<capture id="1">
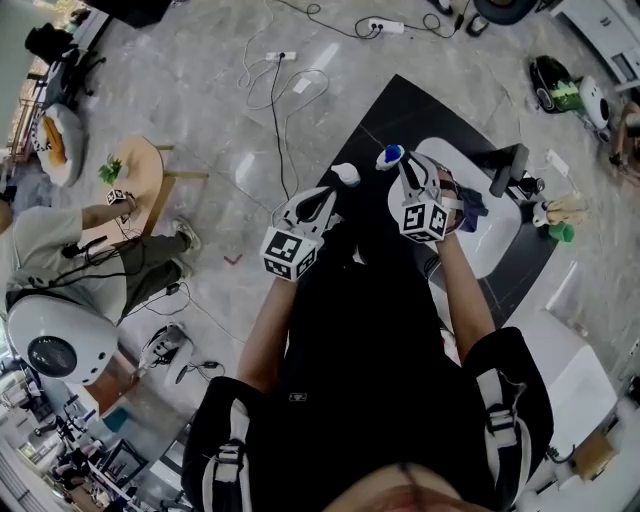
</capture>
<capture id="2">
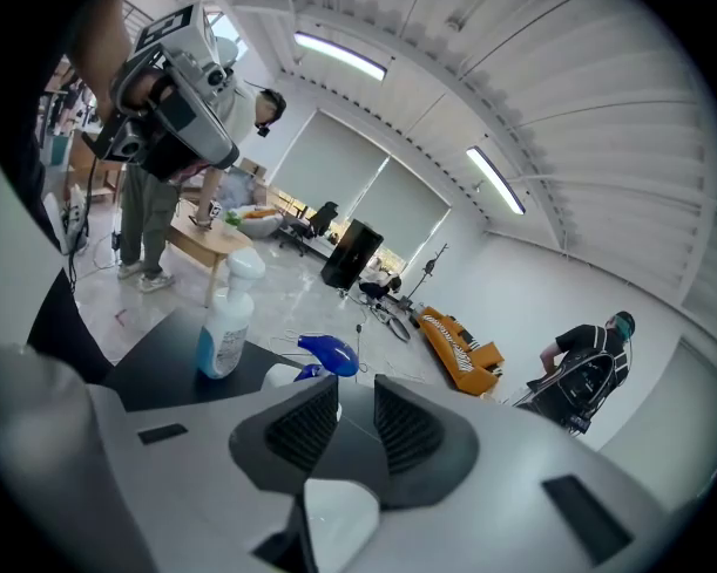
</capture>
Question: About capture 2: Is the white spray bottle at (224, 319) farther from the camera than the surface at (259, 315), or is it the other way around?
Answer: The surface at (259, 315) is further away.

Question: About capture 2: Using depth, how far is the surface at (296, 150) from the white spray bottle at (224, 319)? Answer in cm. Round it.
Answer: 401 cm or so.

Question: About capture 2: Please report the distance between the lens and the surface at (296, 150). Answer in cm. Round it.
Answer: I'd say 290 cm.

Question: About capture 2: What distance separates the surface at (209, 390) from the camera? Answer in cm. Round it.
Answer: That's 16 cm.

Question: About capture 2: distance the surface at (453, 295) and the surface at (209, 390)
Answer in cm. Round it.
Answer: About 424 cm apart.

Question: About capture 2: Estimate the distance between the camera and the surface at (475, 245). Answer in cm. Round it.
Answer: 376 cm from the camera.

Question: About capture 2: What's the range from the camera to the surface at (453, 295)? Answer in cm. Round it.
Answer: That's 371 cm.

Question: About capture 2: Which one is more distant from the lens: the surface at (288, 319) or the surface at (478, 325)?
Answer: The surface at (478, 325) is deeper.

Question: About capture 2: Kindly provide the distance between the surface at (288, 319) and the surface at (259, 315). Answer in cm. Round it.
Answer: I get 26 cm.

